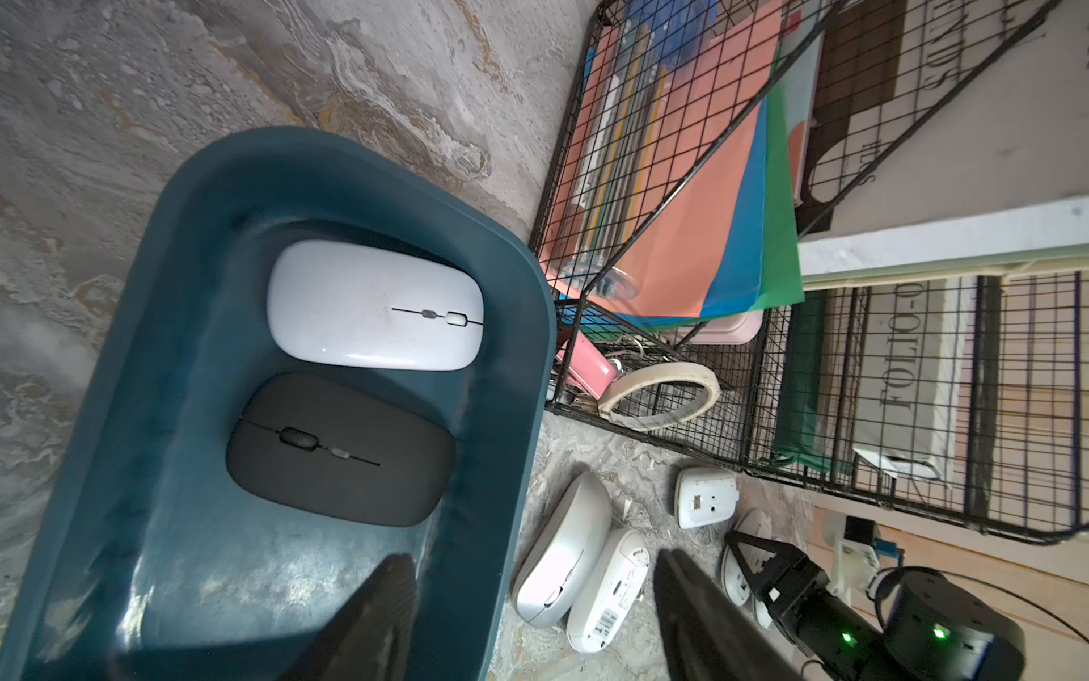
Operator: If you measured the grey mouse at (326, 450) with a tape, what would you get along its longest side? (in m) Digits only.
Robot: 0.105
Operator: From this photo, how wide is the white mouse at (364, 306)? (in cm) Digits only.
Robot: 5.5
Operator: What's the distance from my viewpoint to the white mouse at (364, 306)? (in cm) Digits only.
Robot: 18.7
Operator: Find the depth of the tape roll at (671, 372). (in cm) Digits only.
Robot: 25.8
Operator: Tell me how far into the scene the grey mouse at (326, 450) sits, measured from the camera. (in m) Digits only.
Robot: 0.180
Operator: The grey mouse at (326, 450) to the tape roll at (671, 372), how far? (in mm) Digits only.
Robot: 208
